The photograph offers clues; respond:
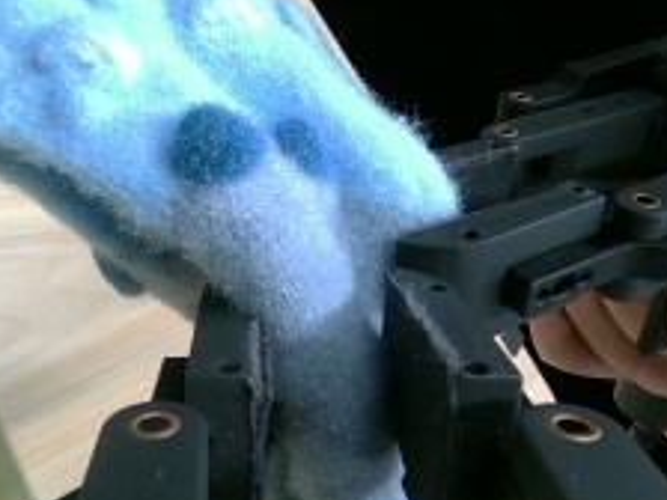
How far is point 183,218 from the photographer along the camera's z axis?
85 millimetres

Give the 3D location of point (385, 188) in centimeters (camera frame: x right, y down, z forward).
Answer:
(0.8, -0.9, 10.2)

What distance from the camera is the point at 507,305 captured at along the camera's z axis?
0.124 m

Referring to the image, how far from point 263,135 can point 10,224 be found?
0.629 ft

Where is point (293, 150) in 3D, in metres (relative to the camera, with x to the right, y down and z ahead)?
(-0.006, -0.015, 0.097)

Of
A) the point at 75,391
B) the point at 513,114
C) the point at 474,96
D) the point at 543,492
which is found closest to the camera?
the point at 543,492

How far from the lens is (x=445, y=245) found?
100 millimetres

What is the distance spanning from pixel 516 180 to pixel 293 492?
0.098 meters

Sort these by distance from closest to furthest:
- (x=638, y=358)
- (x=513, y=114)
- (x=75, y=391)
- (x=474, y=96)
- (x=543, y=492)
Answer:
(x=543, y=492), (x=513, y=114), (x=638, y=358), (x=75, y=391), (x=474, y=96)

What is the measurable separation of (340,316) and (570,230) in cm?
5.8

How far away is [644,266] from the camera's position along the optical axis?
13.0 cm

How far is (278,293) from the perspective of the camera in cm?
8.7

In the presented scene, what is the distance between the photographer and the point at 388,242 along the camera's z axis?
0.342 feet

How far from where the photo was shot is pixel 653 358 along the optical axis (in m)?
0.194

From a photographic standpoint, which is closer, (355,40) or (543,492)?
(543,492)

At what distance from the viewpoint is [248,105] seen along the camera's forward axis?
9.5cm

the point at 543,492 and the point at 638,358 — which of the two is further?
the point at 638,358

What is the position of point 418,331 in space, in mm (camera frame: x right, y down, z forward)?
(10, 10, 83)

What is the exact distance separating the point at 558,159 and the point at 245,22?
0.098 meters

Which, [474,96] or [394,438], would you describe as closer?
[394,438]

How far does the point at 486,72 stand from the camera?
0.648 metres

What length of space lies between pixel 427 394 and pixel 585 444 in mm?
18
